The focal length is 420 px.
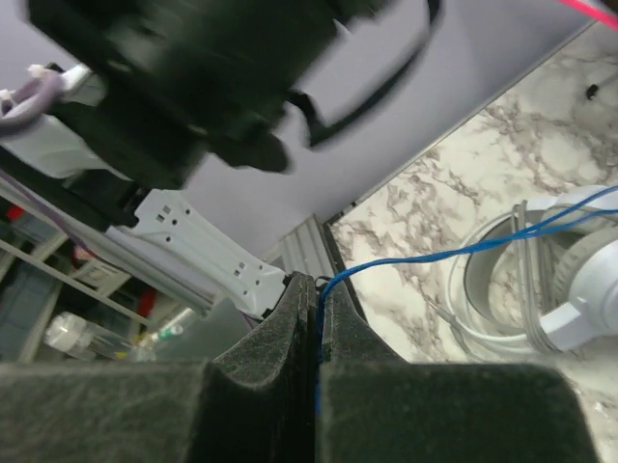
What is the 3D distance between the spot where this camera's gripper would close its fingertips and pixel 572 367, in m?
0.367

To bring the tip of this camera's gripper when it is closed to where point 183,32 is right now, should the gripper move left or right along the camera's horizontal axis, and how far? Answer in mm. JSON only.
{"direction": "left", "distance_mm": 38}

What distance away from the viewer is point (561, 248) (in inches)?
15.78

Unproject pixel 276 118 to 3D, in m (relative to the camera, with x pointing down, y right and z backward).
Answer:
(-0.036, -0.010, -0.134)

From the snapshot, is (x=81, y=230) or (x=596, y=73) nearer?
(x=596, y=73)

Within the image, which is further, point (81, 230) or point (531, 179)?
point (81, 230)

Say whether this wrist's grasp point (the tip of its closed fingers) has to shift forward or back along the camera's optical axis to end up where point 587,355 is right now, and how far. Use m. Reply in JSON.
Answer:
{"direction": "forward", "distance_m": 0.237}

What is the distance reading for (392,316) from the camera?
57.1cm

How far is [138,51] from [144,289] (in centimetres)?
301.7

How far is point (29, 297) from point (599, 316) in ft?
8.543

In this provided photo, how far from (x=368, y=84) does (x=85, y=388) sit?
0.732m

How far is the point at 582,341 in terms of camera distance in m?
0.369

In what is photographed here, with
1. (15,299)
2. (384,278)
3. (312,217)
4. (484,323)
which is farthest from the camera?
(15,299)

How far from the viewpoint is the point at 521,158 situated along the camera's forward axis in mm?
584

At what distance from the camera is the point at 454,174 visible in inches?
25.88

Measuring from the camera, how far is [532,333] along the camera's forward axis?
0.376 m

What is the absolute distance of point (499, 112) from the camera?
2.208 ft

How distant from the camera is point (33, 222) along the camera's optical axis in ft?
7.288

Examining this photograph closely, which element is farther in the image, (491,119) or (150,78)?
(491,119)

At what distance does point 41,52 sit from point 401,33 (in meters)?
0.525

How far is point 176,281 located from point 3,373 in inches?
33.77

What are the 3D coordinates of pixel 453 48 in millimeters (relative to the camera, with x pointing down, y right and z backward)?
(-311, 246, -694)

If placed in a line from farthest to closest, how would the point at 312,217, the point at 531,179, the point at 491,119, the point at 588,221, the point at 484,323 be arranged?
the point at 312,217
the point at 491,119
the point at 531,179
the point at 484,323
the point at 588,221

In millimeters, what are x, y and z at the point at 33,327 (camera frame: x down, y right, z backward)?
(489, -1397, -2210)

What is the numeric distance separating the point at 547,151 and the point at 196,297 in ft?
2.266

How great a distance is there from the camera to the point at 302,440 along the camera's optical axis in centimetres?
6.6

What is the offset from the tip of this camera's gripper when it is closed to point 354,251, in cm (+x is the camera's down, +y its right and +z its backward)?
(1.3, 7.3, -55.3)
